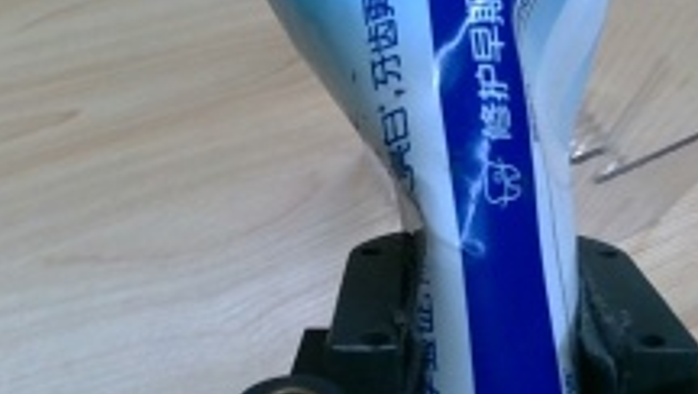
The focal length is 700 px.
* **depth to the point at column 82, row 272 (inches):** 9.6
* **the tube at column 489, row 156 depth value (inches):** 3.4
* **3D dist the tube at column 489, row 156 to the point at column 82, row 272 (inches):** 7.6
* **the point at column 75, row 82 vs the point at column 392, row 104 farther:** point at column 75, row 82
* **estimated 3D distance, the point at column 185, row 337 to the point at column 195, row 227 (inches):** 1.6
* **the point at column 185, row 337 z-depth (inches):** 9.3
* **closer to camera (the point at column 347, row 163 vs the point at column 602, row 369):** point at column 602, row 369
